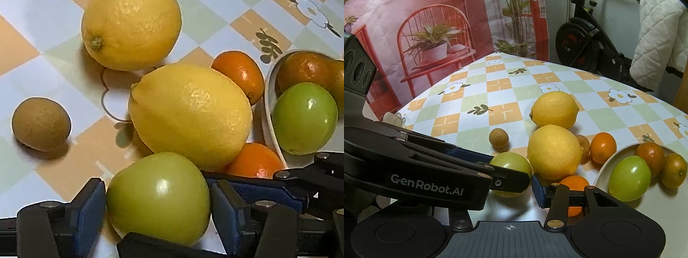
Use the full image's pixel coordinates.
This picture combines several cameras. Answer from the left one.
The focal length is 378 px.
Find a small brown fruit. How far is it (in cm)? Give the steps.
Location: (41, 124)
Opposite edges: (30, 151), (55, 101)
Span in the image = sqrt((55 - 30)^2 + (151 - 101)^2) = 56 px
True span: about 2.7 cm
Distance = focal length * true span / span in the image = 378 * 2.7 / 56 = 18.2 cm
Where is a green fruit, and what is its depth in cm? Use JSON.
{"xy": [160, 202], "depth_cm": 14.4}
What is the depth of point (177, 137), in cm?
18.1
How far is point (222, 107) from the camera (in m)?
0.188
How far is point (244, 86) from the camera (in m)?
0.241
